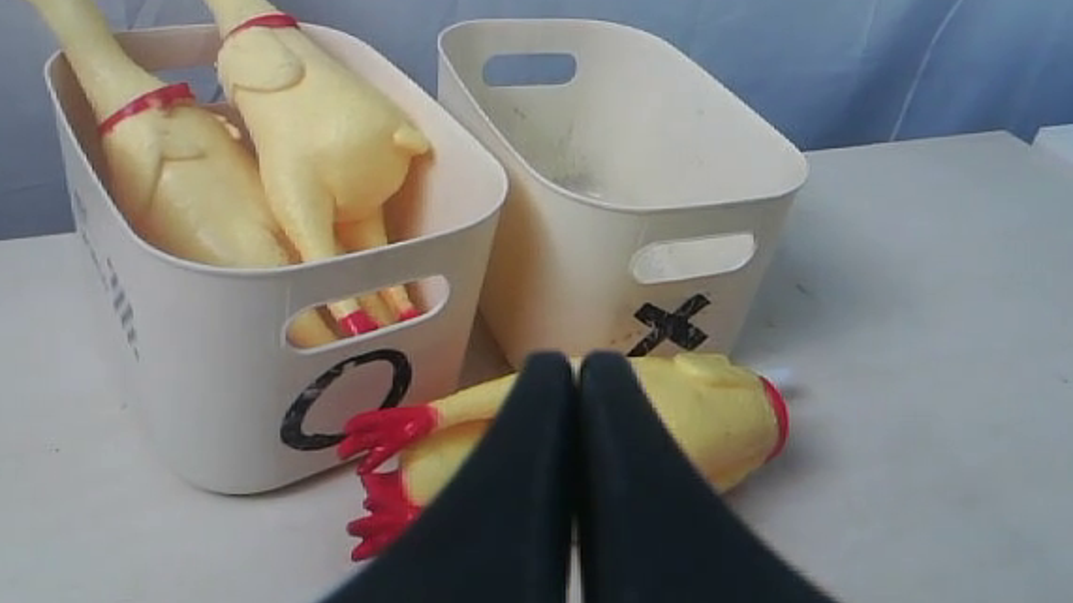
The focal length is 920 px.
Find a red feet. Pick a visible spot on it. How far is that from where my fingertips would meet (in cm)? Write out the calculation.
Where the fingertips would meet: pixel (581, 416), depth ≈ 12.0 cm
Red feet: pixel (380, 432), depth ≈ 42.8 cm
Forward = object depth - fingertip depth = 42.8 - 12.0 = 30.8 cm
Right of the fingertips ≈ -8.9 cm
Down from the fingertips ≈ 8.9 cm
Total distance = √(forward² + right² + down²) = √(30.8² + (-8.9)² + 8.9²) = 33.3 cm
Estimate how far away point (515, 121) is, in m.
0.696
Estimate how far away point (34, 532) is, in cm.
41.0
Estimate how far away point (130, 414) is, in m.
0.476
